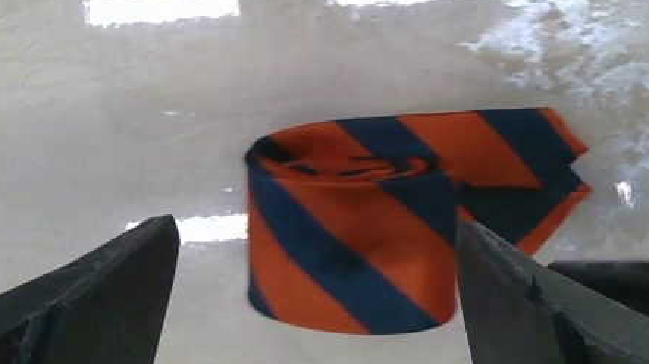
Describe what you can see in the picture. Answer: A rolled or folded strip of orange and dark blue striped fabric, which looks like a necktie, sits on a shiny pale surface, with dark gripper fingers reaching in from the lower left and right.
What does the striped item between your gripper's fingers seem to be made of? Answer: Woven fabric
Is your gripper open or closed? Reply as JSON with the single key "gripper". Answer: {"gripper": "open"}
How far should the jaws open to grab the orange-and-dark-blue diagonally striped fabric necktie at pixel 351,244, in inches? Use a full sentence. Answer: For the orange-and-dark-blue diagonally striped fabric necktie at pixel 351,244, the width is 3.4 inches.
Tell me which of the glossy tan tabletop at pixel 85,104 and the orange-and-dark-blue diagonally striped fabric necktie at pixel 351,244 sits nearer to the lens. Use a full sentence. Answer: Of the two, the glossy tan tabletop at pixel 85,104 and the orange-and-dark-blue diagonally striped fabric necktie at pixel 351,244, the one nearest the camera is the orange-and-dark-blue diagonally striped fabric necktie.
